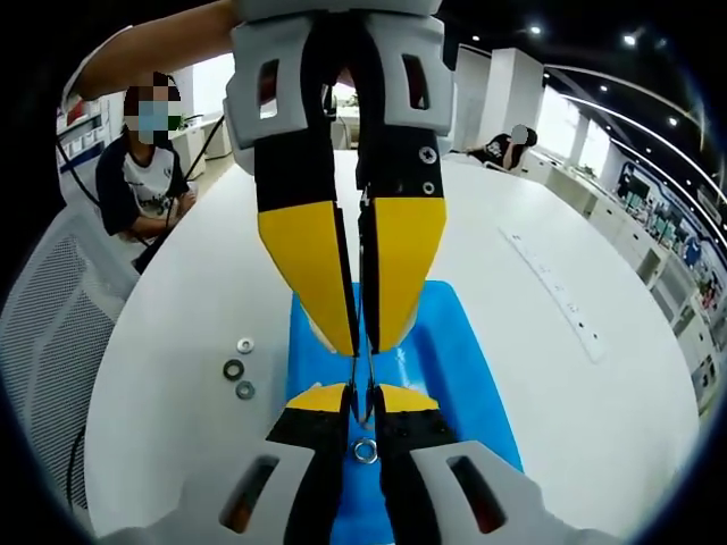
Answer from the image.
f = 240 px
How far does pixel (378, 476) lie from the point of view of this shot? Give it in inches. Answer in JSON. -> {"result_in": 4.6}
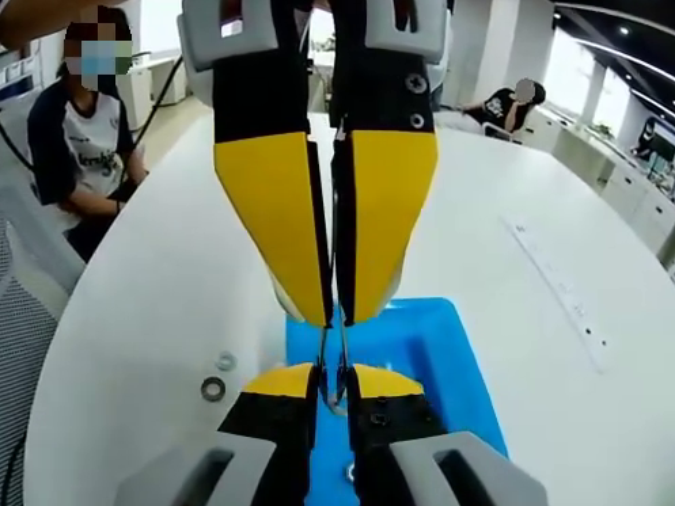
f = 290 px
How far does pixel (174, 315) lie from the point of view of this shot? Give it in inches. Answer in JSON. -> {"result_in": 8.8}
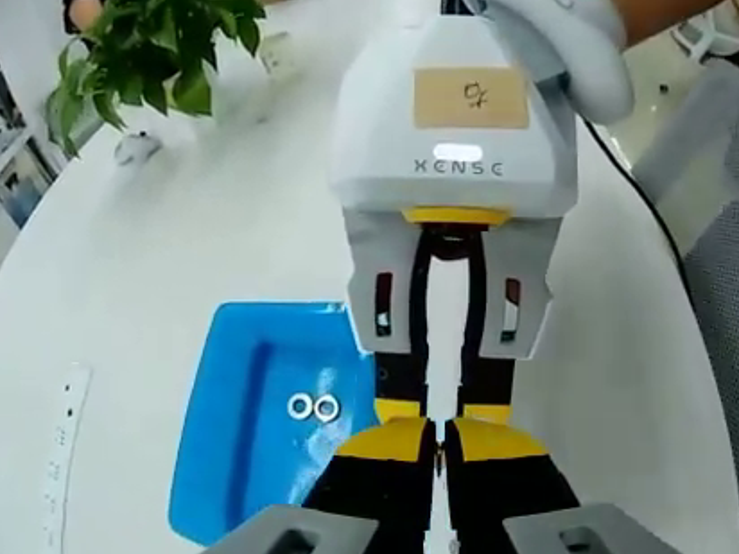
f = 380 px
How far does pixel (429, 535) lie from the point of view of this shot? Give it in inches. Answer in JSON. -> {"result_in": 7.5}
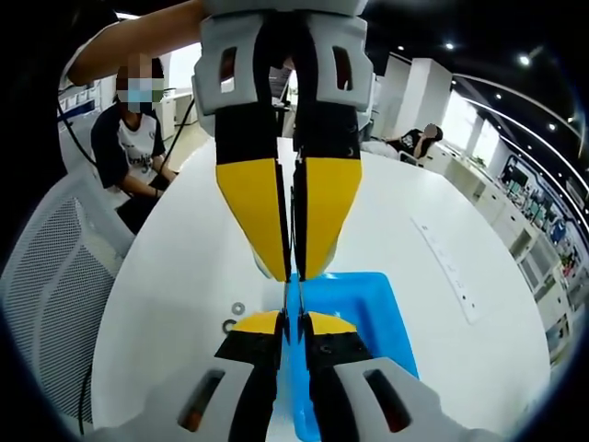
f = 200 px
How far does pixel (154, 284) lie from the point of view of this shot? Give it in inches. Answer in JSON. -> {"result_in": 7.8}
